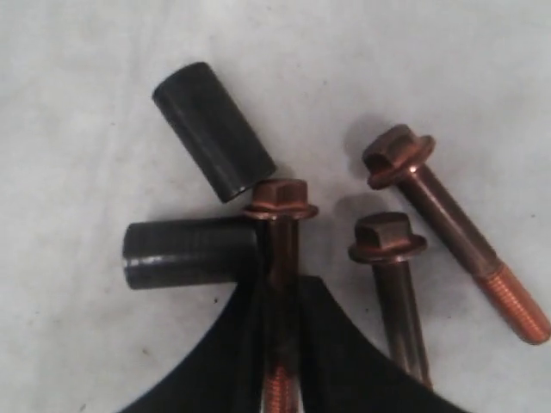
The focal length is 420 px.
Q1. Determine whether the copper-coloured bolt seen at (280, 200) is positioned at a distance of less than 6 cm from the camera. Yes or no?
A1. no

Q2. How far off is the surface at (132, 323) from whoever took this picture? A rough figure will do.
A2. approximately 11 cm

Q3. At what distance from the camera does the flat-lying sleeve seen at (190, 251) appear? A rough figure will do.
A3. approximately 10 cm

